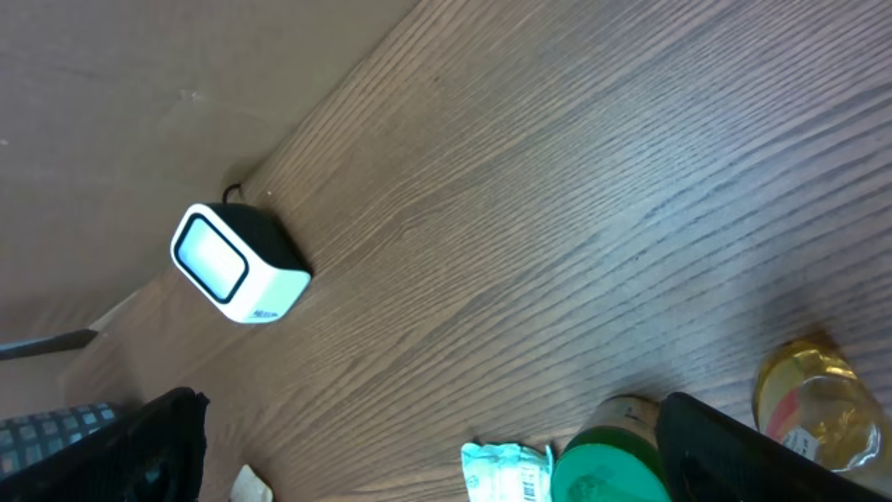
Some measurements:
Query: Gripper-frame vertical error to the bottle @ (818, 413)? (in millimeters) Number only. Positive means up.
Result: -78
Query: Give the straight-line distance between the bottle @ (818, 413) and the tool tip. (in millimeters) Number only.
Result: 201
